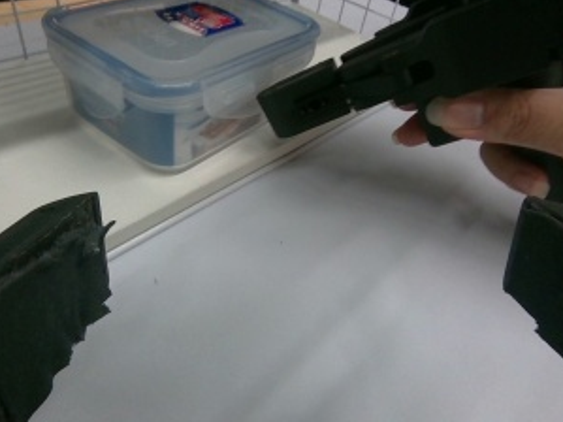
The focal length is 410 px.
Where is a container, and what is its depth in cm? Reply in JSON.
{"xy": [168, 55], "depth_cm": 18.2}
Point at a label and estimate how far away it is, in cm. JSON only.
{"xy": [198, 19], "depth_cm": 21.2}
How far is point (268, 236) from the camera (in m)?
0.198
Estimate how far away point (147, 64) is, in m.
0.174
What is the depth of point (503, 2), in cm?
13.2
